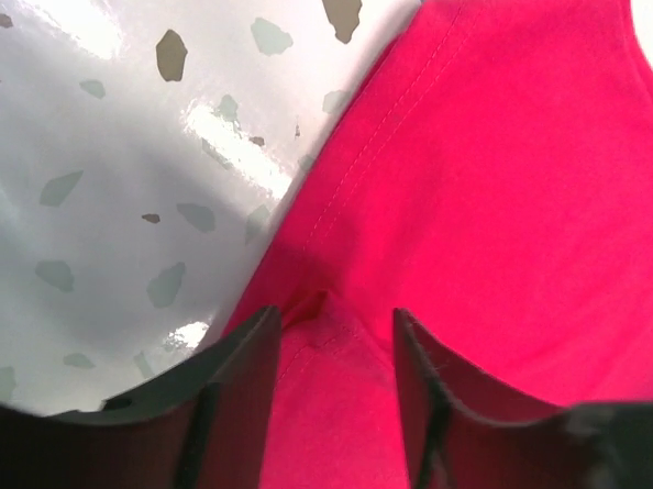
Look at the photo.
[request] Work out how far the gripper fingertips are from the cloth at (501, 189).
[reply] About 4.2 inches.
